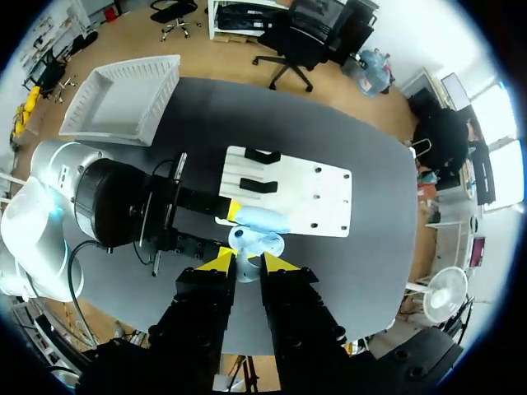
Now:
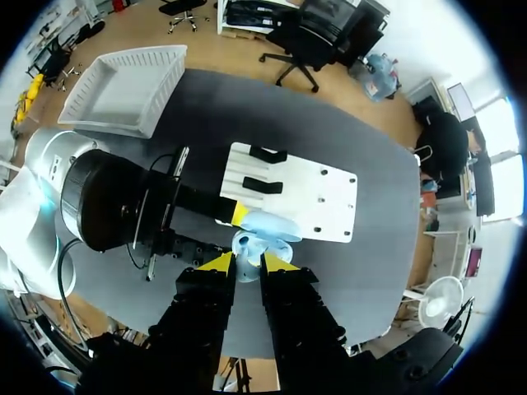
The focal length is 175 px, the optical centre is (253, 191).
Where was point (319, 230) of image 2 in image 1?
[316, 225]
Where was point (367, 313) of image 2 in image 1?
[370, 306]
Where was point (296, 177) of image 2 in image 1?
[290, 176]
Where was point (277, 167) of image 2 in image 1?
[271, 167]
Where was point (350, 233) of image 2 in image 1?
[347, 227]
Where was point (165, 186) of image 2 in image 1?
[167, 189]
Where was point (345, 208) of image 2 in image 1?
[340, 203]
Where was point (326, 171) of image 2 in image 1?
[320, 169]
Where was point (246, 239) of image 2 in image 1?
[241, 232]
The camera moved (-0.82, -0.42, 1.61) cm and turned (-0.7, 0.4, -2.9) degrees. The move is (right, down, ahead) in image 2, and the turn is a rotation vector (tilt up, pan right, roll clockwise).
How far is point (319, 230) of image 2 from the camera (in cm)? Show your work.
Same point in image 1: (316, 225)
Lens distortion: small
Corrected for the turn = (316, 225) rotated by (0.7, -0.4, 2.9) degrees = (313, 226)
Parallax in x = 313 − 319 = -6 px, too small to triangulate
Depth by eye ≈ 32.2 cm
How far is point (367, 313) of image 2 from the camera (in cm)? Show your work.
Same point in image 1: (370, 306)
Lens distortion: too large to triangulate
Depth by eye ≈ 33.0 cm
